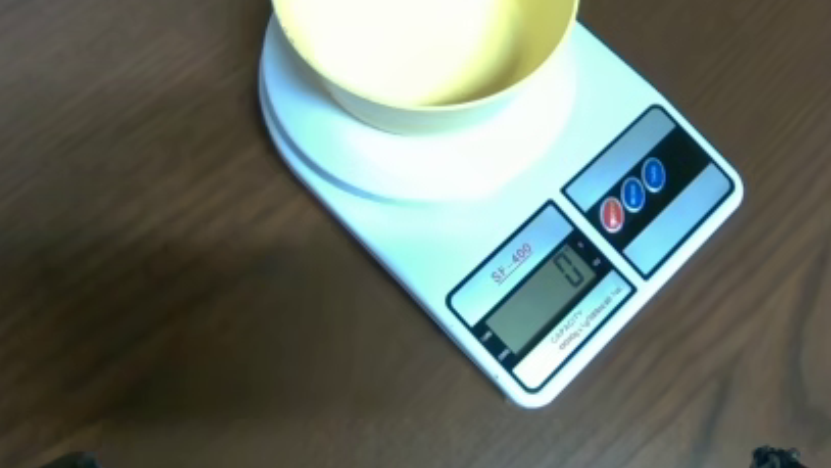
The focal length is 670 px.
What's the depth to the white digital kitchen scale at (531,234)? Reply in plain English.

I'd estimate 29.1 centimeters.

